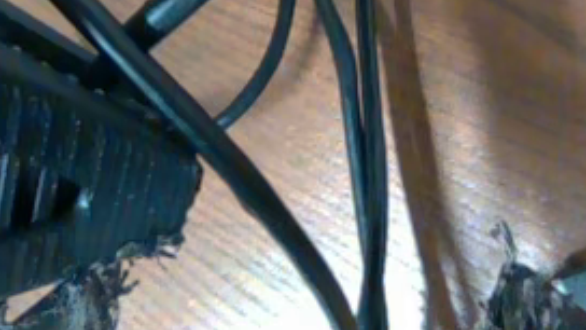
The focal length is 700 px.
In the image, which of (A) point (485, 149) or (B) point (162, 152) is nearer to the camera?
(B) point (162, 152)

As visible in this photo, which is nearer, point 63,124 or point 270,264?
point 63,124

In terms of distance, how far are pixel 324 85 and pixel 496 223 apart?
0.188 ft

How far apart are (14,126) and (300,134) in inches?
4.68

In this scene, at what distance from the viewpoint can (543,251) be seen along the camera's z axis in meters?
0.165

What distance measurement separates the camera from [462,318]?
0.565ft

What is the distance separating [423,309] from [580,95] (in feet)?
0.208

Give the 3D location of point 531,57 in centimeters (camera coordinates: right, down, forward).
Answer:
(5.7, -2.6, 16.8)

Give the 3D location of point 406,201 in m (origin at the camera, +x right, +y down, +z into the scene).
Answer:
(0.029, 0.009, 0.180)

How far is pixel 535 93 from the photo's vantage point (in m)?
0.167

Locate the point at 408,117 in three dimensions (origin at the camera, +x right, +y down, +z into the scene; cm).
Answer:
(3.0, -1.2, 18.0)

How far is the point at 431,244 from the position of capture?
0.578ft

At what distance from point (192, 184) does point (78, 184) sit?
1.6 cm

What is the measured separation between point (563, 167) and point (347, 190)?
0.053 metres

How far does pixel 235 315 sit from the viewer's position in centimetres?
19.9

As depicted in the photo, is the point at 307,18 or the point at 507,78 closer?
the point at 507,78

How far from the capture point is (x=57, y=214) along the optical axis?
0.296 feet

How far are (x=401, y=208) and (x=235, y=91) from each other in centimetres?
5.9

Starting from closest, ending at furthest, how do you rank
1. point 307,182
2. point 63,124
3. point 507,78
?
point 63,124 → point 507,78 → point 307,182

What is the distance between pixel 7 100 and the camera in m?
0.077

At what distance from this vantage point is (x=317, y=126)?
0.191 meters

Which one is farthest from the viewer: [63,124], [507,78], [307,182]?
[307,182]

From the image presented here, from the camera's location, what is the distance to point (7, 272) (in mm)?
88
